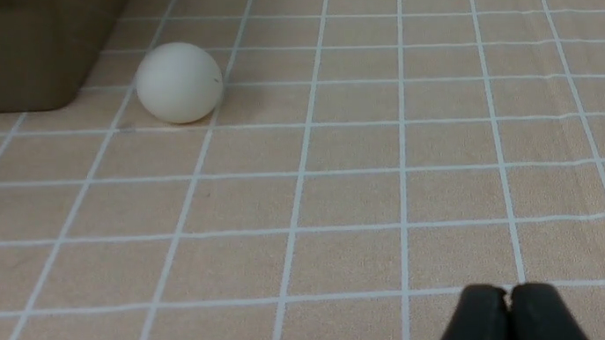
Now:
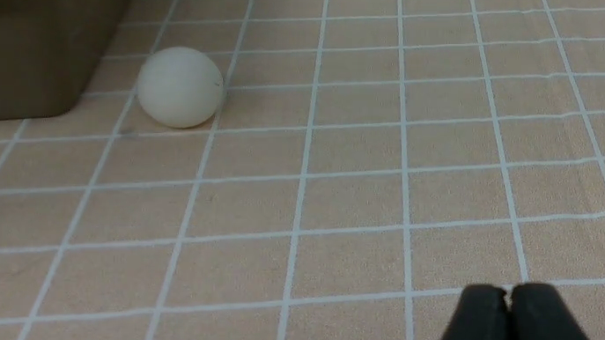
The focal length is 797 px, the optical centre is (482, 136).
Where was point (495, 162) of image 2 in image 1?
[493, 162]
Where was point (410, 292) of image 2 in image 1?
[407, 291]
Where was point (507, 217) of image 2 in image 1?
[505, 217]
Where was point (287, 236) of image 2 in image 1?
[284, 233]
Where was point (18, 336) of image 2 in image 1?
[14, 330]
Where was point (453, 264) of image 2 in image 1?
[449, 263]
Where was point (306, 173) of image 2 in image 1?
[304, 170]
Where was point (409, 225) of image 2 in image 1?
[406, 224]
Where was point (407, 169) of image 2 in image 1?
[405, 168]
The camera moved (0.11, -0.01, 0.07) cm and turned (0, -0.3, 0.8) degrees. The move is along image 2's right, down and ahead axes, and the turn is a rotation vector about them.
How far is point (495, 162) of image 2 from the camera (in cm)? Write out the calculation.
Match in image 1: (493, 162)
Lens distortion: small
With the camera's turn undone = (493, 162) rotated by (0, 0.3, -0.8) degrees = (498, 162)
Shift in x = 498 - 495 = 3 px, too small to triangulate
Estimated depth ≈ 39.0 cm
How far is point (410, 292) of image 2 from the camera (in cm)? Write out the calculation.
Match in image 1: (407, 291)
Lens distortion: small
With the camera's turn undone = (407, 291) rotated by (0, 0.3, -0.8) degrees = (413, 292)
Shift in x = 413 - 410 = 3 px, too small to triangulate
Estimated depth ≈ 32.3 cm
